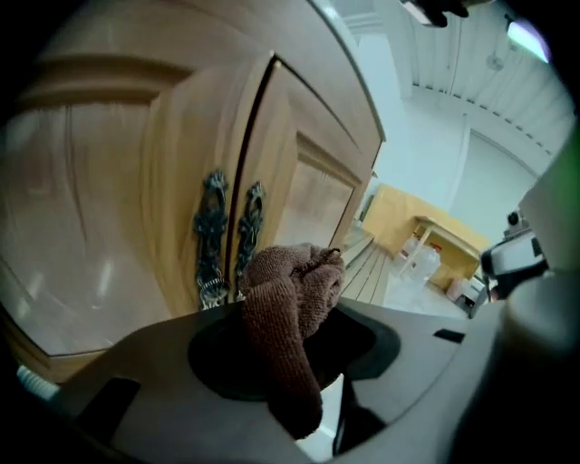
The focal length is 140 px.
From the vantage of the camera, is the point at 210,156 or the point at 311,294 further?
the point at 311,294

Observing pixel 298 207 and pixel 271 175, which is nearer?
pixel 271 175

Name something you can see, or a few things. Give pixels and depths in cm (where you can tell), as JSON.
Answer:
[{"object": "sink cabinet", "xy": [118, 198]}, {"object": "brown cloth", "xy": [288, 299], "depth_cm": 7.1}]

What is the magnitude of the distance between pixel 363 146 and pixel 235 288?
235 mm

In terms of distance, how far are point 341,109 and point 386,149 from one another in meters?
2.655

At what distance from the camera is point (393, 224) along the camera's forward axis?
179.3cm

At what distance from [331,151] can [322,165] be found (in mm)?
16

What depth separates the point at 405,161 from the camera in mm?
1715

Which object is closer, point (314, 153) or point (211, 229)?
point (211, 229)

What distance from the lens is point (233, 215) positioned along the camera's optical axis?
7.9cm

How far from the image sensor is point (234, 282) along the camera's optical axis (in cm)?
10.7

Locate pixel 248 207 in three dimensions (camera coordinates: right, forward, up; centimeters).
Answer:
(-2.8, 8.5, 1.4)

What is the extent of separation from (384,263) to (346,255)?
72.6 cm

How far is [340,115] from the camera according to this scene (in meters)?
0.102

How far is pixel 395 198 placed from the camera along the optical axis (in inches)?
69.43

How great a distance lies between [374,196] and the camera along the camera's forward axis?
1941mm

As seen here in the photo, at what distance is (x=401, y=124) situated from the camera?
1.616 meters

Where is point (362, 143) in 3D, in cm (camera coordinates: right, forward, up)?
(9.4, 15.6, 11.8)
